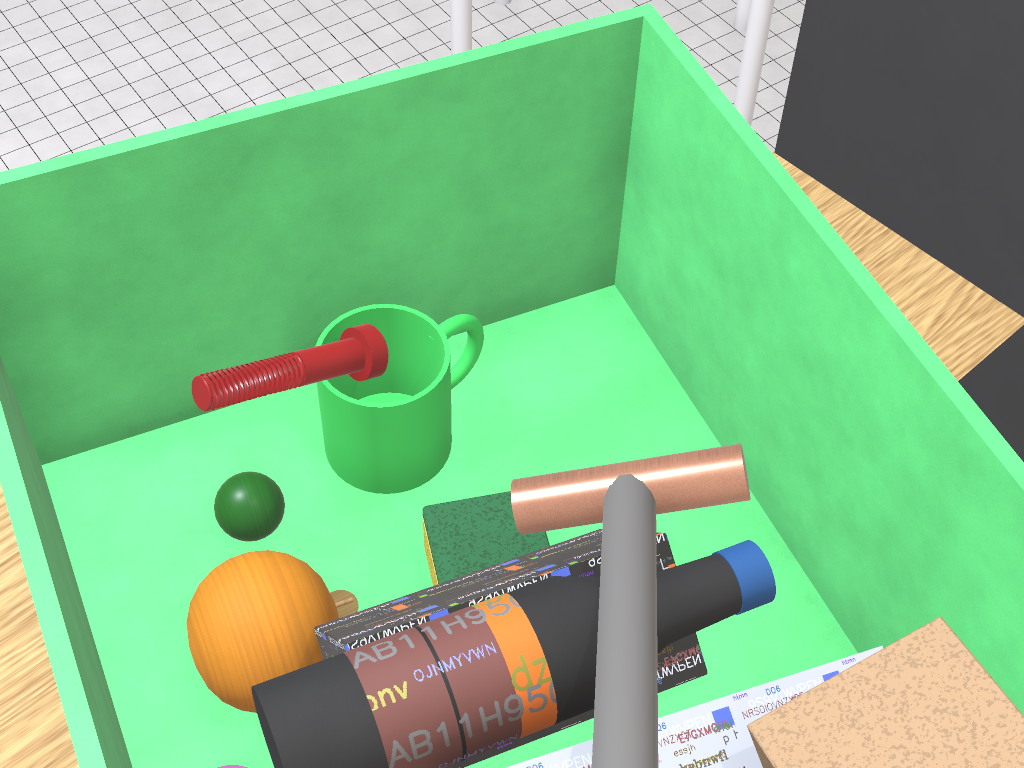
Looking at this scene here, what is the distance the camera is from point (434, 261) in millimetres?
903

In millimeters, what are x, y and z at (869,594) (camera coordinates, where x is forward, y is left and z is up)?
(786, -189, -111)

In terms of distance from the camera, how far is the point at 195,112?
2177mm

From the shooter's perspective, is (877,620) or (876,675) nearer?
(876,675)

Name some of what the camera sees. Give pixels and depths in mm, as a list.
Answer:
- mug (402, 428): 836 mm
- hammer (628, 573): 631 mm

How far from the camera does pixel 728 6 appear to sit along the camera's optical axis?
2.366 m

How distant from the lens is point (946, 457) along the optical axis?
67.4cm

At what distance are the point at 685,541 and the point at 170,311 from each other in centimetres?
32.3

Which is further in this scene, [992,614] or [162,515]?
[162,515]

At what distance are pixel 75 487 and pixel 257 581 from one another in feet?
0.627

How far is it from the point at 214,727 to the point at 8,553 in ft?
0.560

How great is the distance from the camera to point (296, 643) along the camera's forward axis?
73.9 cm

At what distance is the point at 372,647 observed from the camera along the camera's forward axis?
2.045ft

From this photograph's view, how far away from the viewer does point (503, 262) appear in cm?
93.0

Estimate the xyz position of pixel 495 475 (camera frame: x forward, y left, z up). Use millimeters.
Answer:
(892, 10, -55)

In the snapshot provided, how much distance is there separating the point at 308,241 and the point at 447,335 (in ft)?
0.318

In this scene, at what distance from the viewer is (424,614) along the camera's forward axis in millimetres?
674

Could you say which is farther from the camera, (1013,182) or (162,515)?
(1013,182)
